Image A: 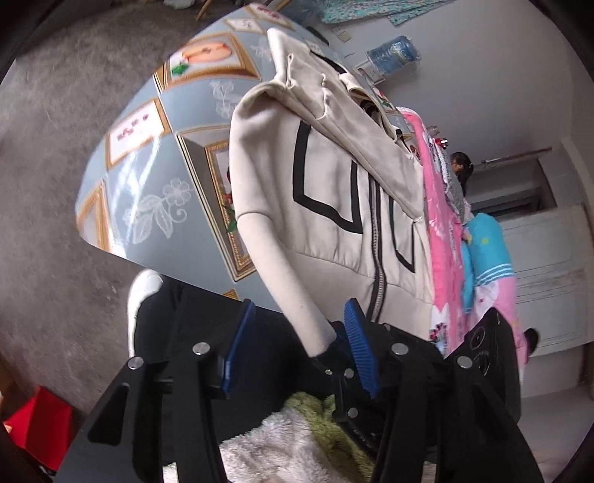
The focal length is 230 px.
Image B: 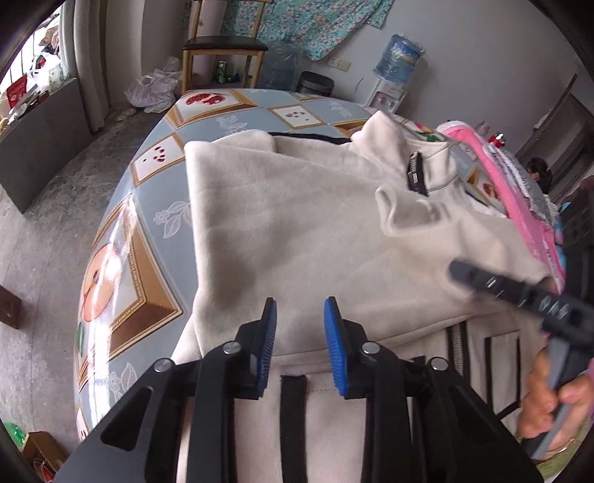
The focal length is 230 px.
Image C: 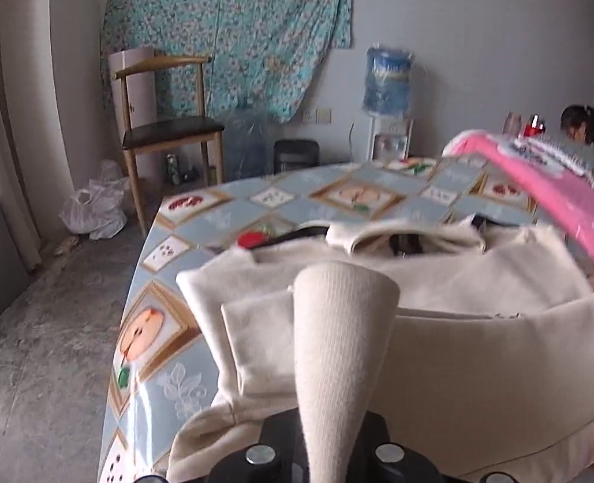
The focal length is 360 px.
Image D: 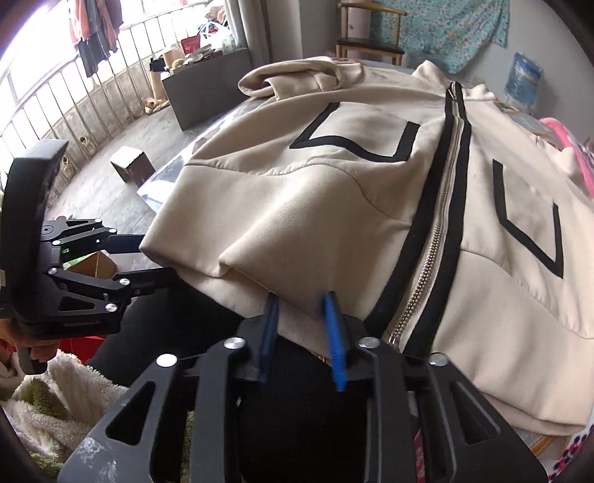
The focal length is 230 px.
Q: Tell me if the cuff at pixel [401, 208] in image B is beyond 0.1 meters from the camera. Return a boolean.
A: true
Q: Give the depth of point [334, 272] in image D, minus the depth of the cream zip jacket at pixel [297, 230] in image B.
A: -0.040 meters
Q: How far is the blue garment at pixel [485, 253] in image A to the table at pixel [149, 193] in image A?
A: around 1.369 meters
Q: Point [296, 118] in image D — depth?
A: around 0.235 meters
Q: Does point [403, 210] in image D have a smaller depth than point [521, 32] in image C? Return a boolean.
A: true
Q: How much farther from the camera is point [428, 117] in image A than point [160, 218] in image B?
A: 1.637 meters
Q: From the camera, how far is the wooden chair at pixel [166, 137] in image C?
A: around 1.253 meters
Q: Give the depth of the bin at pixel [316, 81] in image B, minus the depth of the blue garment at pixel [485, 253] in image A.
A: 0.234 meters
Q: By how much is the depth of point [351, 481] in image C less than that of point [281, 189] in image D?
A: 0.090 meters
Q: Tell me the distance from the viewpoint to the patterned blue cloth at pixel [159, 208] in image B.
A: around 0.167 meters
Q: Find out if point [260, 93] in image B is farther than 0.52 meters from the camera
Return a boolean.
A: false
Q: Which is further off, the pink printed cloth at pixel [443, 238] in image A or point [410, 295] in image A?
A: the pink printed cloth at pixel [443, 238] in image A
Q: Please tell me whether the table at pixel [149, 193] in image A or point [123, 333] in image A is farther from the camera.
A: point [123, 333] in image A
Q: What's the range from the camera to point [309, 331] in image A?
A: around 0.140 meters
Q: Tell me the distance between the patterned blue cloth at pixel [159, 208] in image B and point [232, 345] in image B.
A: around 0.146 meters
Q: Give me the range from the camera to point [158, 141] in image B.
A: around 0.217 meters
